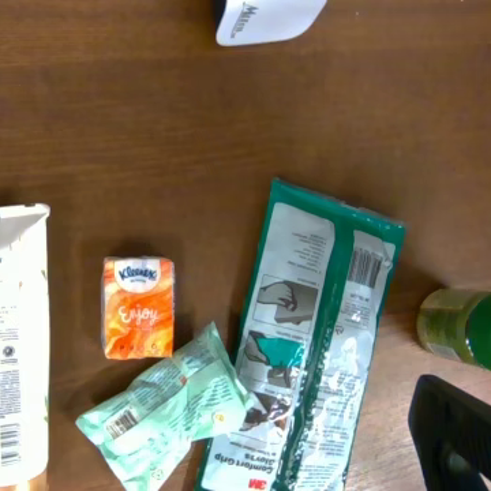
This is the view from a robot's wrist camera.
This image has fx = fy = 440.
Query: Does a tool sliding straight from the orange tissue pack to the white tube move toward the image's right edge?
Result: no
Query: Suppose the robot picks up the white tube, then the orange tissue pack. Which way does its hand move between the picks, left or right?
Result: right
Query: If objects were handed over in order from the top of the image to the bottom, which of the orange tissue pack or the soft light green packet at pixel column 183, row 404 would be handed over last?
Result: the soft light green packet
